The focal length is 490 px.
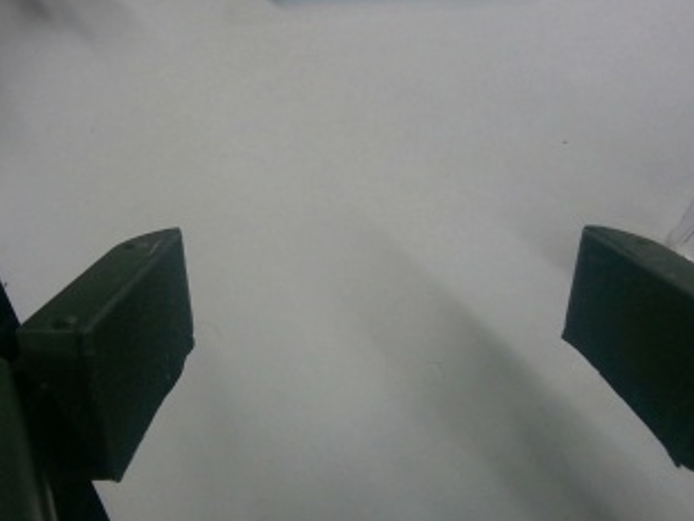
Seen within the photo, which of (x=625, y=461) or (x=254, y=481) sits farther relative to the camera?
(x=254, y=481)

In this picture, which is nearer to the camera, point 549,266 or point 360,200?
point 549,266

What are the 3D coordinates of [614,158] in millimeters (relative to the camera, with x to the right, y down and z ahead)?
(86, -33, 157)

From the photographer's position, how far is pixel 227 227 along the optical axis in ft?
0.608

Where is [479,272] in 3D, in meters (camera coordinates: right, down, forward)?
(0.041, 0.004, 0.151)

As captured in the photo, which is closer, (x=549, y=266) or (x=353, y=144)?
(x=549, y=266)

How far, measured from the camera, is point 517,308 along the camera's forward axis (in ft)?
0.469

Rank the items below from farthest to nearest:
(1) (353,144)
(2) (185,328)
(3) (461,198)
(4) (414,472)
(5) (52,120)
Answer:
(5) (52,120) > (1) (353,144) > (3) (461,198) > (4) (414,472) > (2) (185,328)

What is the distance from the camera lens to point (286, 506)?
13.5 cm

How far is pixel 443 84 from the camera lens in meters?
0.190

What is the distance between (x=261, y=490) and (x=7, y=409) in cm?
9.3

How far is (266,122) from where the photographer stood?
0.676ft

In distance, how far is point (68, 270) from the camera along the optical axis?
0.197 metres

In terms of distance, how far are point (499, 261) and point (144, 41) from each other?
0.724 ft

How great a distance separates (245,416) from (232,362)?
19mm

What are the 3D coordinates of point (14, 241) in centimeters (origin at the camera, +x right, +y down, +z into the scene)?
(-14.7, -0.8, 21.3)

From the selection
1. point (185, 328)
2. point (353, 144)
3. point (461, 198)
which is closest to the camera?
point (185, 328)

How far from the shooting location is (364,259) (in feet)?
0.537

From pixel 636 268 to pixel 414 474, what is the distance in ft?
0.264

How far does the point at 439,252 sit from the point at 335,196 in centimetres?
4.5

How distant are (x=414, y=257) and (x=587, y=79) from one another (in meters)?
0.091

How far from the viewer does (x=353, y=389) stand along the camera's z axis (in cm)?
14.5

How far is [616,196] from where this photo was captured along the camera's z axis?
15.1cm
